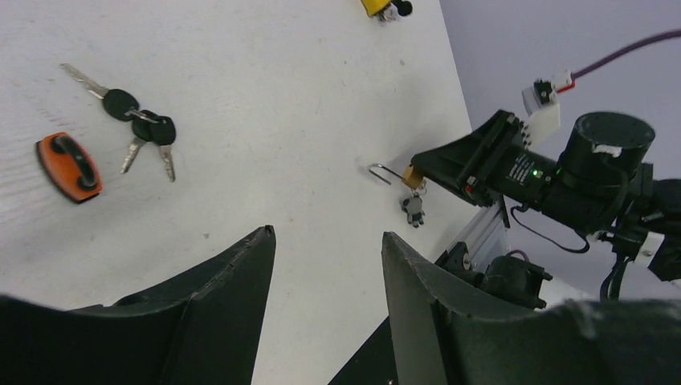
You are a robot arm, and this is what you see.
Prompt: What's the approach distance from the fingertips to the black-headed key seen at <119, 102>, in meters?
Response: 0.140 m.

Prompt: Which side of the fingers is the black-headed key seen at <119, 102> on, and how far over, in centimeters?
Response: Left by 16.5 cm.

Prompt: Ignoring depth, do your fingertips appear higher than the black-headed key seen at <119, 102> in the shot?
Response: No.

